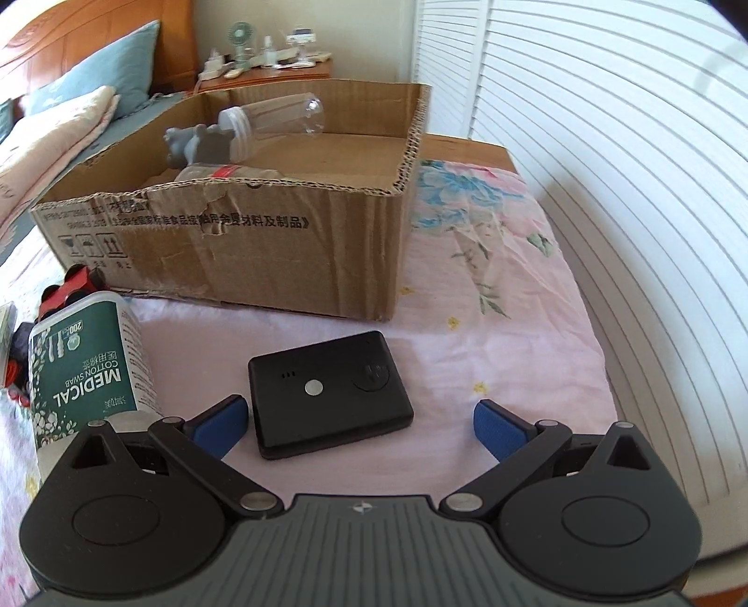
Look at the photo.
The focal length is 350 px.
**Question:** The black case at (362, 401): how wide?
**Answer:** 6.6 centimetres

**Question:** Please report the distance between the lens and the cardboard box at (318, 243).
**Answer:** 14.0 centimetres

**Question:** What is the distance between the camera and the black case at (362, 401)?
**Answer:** 14.6 centimetres

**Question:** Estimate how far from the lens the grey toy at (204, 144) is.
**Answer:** 22.1 centimetres

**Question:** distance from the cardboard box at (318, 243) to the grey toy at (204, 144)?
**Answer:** 16.6 centimetres

